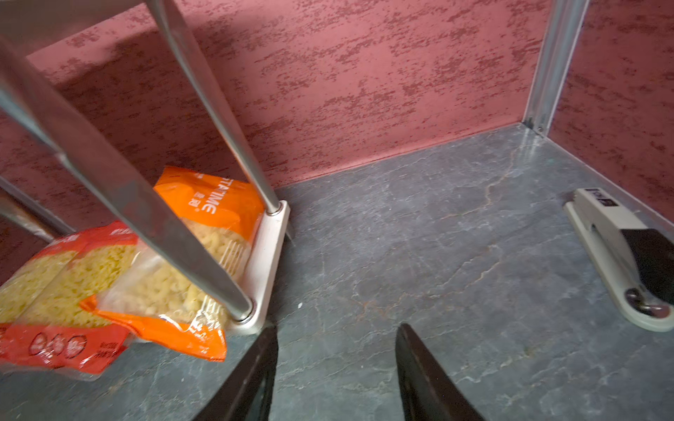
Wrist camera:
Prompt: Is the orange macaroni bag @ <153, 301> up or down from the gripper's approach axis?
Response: Down.

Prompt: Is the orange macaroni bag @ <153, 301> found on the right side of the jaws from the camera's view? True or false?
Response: False.

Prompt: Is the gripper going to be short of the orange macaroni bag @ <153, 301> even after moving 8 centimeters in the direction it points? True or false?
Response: True.

